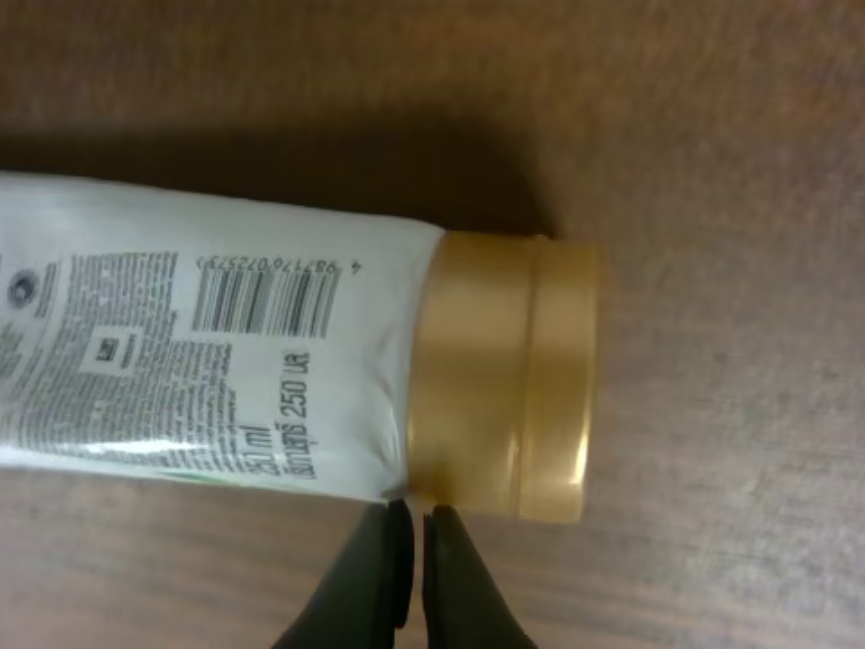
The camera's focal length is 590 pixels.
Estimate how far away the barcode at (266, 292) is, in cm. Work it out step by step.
Real size: about 1.2 cm
Edge pixels: (265, 333), (267, 269)
Apparent size = sqrt((267 - 265)^2 + (333 - 269)^2) = 64 px
Depth = focal length * real size / apparent size = 590 * 1.2 / 64 = 11.1 cm
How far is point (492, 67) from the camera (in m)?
0.113
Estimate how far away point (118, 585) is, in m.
0.179
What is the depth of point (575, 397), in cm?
9.7
